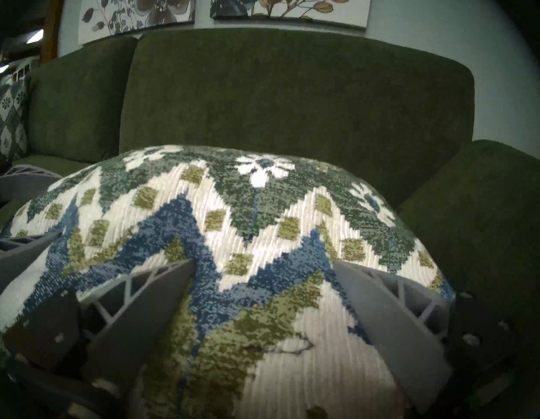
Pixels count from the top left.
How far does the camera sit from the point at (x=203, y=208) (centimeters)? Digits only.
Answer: 11.6
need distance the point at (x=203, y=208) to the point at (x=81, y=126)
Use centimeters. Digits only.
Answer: 80.8
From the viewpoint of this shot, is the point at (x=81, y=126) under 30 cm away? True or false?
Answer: False
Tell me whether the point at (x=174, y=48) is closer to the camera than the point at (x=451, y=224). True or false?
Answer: False
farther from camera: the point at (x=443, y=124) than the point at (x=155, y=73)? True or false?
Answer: False
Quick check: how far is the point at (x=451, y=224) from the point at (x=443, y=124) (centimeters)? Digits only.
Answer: 30.0
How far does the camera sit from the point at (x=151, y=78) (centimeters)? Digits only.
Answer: 54.0
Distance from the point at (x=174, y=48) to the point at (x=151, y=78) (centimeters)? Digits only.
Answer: 10.8
